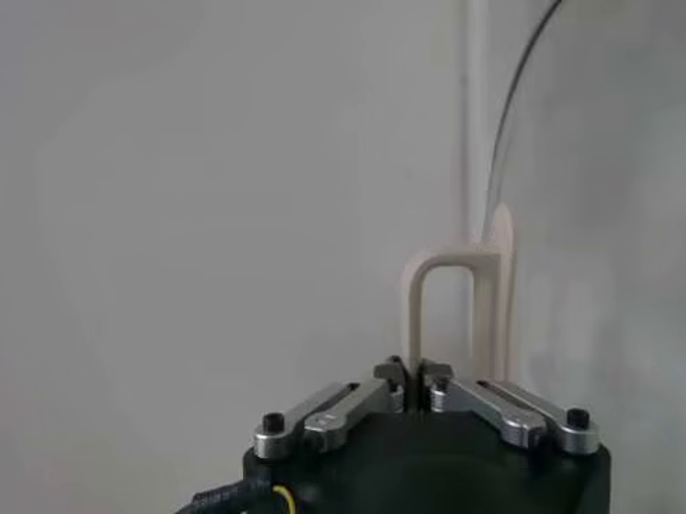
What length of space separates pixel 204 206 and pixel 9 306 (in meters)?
0.273

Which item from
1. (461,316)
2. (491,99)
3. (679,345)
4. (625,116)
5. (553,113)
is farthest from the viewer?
(461,316)

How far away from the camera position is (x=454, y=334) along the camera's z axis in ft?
1.882

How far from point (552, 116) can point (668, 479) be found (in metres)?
0.210

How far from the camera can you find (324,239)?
0.557m

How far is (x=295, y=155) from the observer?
0.538 meters

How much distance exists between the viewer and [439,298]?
56.6cm

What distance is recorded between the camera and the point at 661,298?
7.20 inches

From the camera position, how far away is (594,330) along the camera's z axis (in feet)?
0.788

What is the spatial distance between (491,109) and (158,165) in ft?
1.221

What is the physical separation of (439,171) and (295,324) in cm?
25.7

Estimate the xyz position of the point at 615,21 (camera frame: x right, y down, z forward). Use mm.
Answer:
(128, -111, 203)

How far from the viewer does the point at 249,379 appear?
23.55 inches

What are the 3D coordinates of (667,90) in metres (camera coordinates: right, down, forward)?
(0.130, -0.067, 0.172)

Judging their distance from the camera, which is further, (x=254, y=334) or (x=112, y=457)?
(x=112, y=457)

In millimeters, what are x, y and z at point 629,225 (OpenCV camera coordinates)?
(135, -15, 204)

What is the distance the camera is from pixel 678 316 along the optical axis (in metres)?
0.174

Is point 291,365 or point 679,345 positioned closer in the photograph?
point 679,345

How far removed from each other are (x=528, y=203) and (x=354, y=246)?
259mm

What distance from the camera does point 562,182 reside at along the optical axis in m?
0.272

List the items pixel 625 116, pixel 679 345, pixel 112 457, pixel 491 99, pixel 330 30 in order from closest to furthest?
pixel 679 345
pixel 625 116
pixel 491 99
pixel 330 30
pixel 112 457

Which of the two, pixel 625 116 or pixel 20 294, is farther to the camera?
pixel 20 294

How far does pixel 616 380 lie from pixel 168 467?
59.4 centimetres
